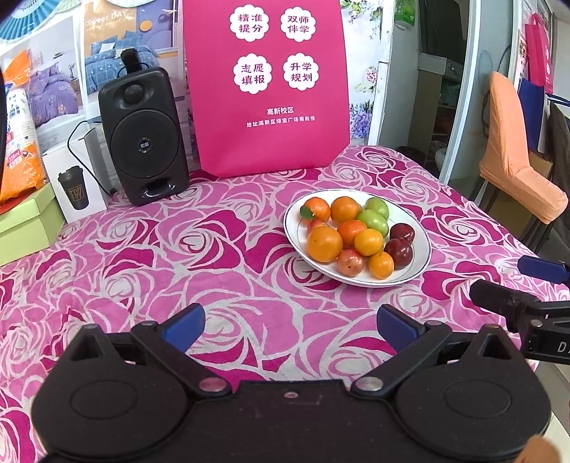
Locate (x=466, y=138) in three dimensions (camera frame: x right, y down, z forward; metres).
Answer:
(0.740, -0.443, 0.875)

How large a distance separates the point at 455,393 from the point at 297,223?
323 mm

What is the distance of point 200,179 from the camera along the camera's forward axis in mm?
467

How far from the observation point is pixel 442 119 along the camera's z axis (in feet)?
5.747

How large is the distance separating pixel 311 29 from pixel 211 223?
387mm

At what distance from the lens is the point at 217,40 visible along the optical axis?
1.032 feet

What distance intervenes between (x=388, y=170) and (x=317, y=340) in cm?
42.0

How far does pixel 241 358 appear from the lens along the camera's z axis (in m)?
0.223

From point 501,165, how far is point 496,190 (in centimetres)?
38.1

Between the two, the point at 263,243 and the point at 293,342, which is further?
the point at 263,243

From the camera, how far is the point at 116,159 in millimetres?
340

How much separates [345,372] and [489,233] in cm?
37.2

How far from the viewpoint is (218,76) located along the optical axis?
34.8cm

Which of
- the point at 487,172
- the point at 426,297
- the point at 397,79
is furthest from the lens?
the point at 397,79

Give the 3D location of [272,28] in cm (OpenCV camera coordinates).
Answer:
(-3.1, -36.3, 33.7)

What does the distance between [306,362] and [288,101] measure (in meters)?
0.408

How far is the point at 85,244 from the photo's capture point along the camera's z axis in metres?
0.323

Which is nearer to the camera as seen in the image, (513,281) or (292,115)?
(513,281)

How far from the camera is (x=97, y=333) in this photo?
0.073m

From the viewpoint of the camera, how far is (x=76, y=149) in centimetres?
31.4

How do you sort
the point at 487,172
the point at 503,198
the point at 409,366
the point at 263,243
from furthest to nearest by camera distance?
1. the point at 503,198
2. the point at 487,172
3. the point at 263,243
4. the point at 409,366

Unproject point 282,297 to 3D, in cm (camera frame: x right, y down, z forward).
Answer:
(-0.9, 5.8, 28.1)

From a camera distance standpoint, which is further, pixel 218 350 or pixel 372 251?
pixel 372 251
